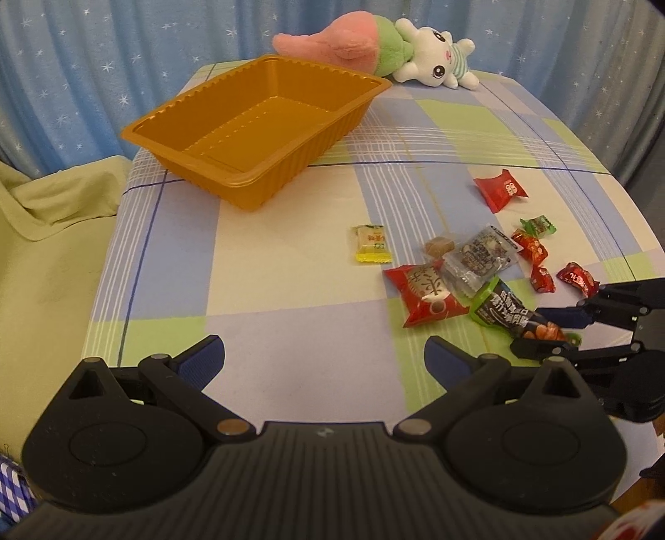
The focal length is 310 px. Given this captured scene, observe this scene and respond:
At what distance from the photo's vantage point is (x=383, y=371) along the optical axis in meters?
0.210

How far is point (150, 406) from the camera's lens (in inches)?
2.38

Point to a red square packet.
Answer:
(501,189)

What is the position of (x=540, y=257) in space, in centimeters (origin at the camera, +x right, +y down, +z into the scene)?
(21.5, -0.6, 25.7)

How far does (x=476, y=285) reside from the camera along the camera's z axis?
234 mm

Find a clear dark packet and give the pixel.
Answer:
(482,258)

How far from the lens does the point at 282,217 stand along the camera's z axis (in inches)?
11.53

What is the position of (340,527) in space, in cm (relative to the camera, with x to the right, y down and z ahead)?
(0.2, 4.1, 3.5)

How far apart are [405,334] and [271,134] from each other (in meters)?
0.288

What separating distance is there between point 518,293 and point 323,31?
503mm

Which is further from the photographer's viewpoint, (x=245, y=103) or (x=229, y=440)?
(x=245, y=103)

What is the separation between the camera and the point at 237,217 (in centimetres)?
29.1

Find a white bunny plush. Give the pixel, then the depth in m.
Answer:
[437, 57], 0.436 m

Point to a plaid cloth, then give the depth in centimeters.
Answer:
[290, 290], 24.7 centimeters

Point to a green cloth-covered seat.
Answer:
[45, 232]

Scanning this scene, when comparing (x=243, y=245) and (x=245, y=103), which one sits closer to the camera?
(x=243, y=245)

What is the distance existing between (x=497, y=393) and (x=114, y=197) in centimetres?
90.9

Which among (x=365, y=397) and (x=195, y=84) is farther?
(x=195, y=84)

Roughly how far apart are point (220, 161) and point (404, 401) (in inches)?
12.31

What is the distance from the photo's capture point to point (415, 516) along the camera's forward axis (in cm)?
3.6

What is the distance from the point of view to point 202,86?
331 mm

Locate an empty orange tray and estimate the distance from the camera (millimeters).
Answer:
(266,124), 380 millimeters

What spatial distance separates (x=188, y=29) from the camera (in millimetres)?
519
